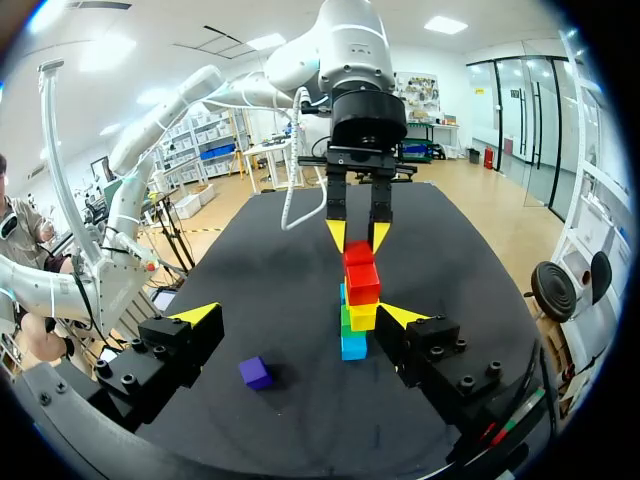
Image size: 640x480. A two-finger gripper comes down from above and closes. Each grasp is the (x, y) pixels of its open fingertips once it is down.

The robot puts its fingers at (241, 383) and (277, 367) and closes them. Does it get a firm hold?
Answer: Yes

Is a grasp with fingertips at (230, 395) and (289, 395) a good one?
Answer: No

